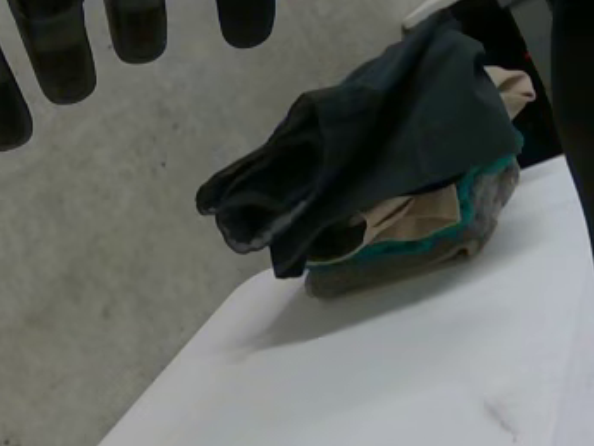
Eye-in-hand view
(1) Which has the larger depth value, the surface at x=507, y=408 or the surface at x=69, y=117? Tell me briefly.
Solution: Looks like the surface at x=69, y=117.
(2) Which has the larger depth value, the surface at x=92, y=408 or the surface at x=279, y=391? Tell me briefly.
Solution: Looks like the surface at x=92, y=408.
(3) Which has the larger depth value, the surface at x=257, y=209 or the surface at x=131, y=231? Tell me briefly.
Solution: Looks like the surface at x=131, y=231.
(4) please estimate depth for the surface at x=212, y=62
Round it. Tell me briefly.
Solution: It's about 114cm away.
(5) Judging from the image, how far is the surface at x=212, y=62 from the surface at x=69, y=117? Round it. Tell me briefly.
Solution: Straight line: 33cm.
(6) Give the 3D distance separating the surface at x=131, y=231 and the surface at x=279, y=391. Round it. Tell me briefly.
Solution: Just about 38cm.
